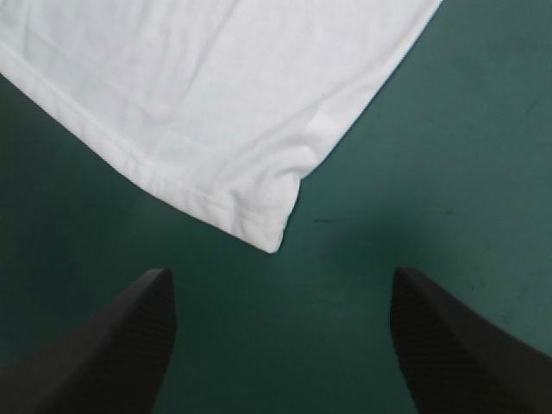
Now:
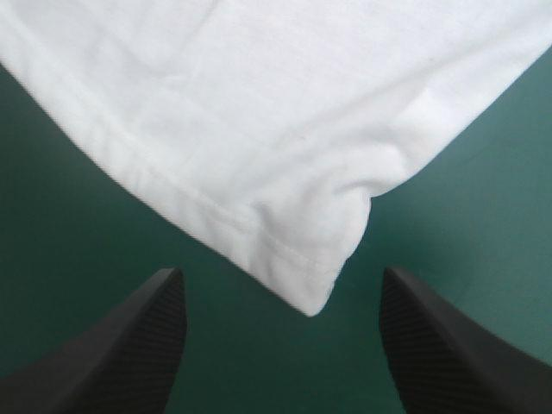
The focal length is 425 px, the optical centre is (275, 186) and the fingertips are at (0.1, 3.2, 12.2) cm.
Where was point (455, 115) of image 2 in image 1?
[338, 124]
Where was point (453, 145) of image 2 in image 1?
[343, 142]
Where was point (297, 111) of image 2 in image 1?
[249, 134]
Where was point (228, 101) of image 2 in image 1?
[207, 130]
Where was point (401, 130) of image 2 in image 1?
[309, 136]
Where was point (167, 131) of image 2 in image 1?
[173, 156]
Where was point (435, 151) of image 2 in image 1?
[331, 146]
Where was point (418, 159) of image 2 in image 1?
[322, 152]
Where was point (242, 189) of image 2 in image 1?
[220, 183]
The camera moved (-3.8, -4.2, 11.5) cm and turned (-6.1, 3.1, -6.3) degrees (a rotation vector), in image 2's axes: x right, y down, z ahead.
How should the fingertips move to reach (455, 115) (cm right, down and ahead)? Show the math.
Same point in image 1: (338, 124)
Lens distortion: small
With the camera's turn undone = (338, 124) rotated by (6.1, -3.1, 6.3) degrees = (325, 84)
Parallax in x = 325 - 455 = -130 px
Pixels from centre = 325 - 275 = 50 px
Depth = (focal length * move right - pixels from centre * move ahead) / parallax = (425 * (-3.8) - 50 * 11.5) / (-130) = (-1615 - 575) / (-130) = -2190 / (-130) = 16.8 cm
Right of the camera = (x - centre x) * depth / focal length = (455 - 275) * 16.8 / 425 = 7.1 cm
Down from the camera = (y - centre y) * depth / focal length = (115 - 186) * 16.8 / 425 = -2.8 cm
Offset = (right, down, depth) - fingertips = (7.1, -2.8, 16.8) - (0.1, 3.2, 12.2) = (7.0, -6.0, 4.6) cm
If I closed now, would that point be between the fingertips? no
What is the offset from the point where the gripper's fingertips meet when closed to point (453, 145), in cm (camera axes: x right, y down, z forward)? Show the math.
Same point in image 1: (343, 142)
Lens distortion: small
With the camera's turn undone = (343, 142) rotated by (6.1, -3.1, 6.3) degrees = (327, 103)
Parallax in x = 327 - 453 = -126 px
Pixels from centre = 327 - 275 = 52 px
Depth = (focal length * move right - pixels from centre * move ahead) / parallax = (425 * (-3.8) - 52 * 11.5) / (-126) = (-1615 - 598) / (-126) = -2213 / (-126) = 17.6 cm
Right of the camera = (x - centre x) * depth / focal length = (453 - 275) * 17.6 / 425 = 7.4 cm
Down from the camera = (y - centre y) * depth / focal length = (145 - 186) * 17.6 / 425 = -1.7 cm
Offset = (right, down, depth) - fingertips = (7.4, -1.7, 17.6) - (0.1, 3.2, 12.2) = (7.3, -4.9, 5.4) cm
If I closed now, would that point be between the fingertips? no
